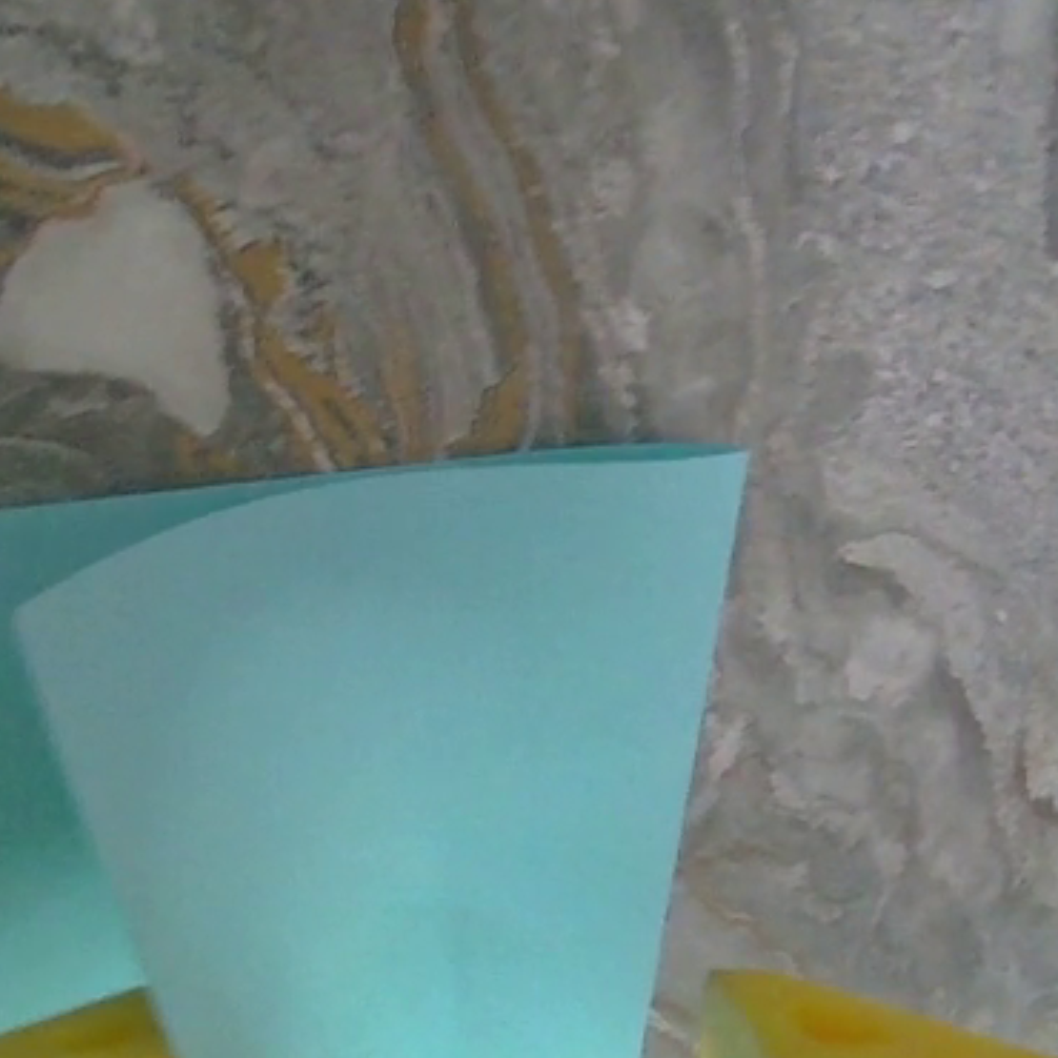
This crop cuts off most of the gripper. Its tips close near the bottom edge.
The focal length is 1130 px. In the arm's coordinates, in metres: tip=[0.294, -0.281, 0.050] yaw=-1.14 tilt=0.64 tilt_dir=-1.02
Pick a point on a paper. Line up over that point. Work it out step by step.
Paper: at (333, 679)
Where the gripper would land: (301, 882)
Offset right in the image ≈ 0.007 m
Offset up in the image ≈ 0.019 m
Image right, in the arm's axes = (cos(yaw), sin(yaw)) = (cos(-1.14), sin(-1.14)) = (0.418, -0.909)
Image up, in the arm's axes = (-sin(yaw), cos(yaw)) = (0.909, 0.418)
Move = offset right × image right + offset up × image up = 0.007 × (0.418, -0.909) + 0.019 × (0.909, 0.418) = (0.020, 0.002) m
Target = tip + move = (0.294, -0.281) + (0.020, 0.002) = (0.314, -0.279) m
Distance to move = √(0.020² + 0.002²) = 0.02010 m
Already lined up (within 0.02 m)? 0.02010 ≥ 0.02, so no
